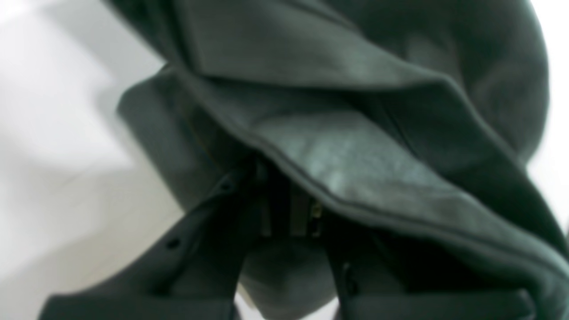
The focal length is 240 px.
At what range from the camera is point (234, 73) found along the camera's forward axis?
11.0cm

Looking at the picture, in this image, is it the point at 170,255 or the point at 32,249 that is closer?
the point at 170,255

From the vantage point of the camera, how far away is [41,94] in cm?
10.0

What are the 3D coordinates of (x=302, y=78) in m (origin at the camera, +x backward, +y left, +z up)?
(-0.115, -0.006, 0.040)

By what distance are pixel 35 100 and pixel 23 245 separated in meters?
0.06

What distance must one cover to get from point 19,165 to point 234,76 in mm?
96

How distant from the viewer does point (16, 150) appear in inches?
3.83

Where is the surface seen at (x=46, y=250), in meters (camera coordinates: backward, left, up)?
(-0.100, 0.102, -0.037)

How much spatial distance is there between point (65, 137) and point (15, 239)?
0.152 feet

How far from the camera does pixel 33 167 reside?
0.10 metres

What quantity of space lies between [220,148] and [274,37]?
2.27 inches

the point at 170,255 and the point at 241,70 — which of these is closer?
the point at 170,255

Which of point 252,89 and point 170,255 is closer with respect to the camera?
point 170,255

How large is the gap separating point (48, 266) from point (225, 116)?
0.322ft

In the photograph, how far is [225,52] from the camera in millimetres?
108

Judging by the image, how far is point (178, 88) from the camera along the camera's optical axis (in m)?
0.10

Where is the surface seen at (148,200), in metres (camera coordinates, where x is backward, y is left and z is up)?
(-0.110, 0.065, -0.017)

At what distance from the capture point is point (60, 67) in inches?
4.02

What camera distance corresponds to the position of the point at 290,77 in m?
0.11

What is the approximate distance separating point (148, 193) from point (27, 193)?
0.05 meters

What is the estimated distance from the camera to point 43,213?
0.328 ft
